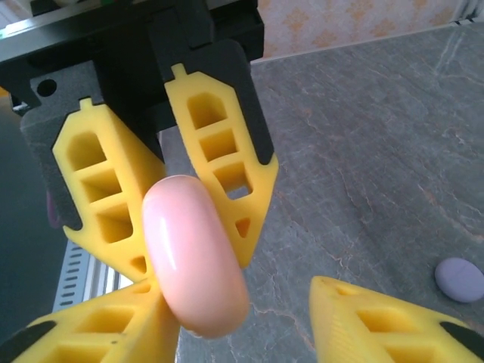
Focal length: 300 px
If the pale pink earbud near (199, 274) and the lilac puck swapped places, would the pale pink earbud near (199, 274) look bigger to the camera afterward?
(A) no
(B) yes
(A)
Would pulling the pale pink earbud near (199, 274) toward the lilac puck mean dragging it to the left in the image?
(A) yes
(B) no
(B)
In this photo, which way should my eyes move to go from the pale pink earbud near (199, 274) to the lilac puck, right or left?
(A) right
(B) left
(A)
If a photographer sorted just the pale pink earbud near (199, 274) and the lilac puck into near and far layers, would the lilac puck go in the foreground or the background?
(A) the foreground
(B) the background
(B)
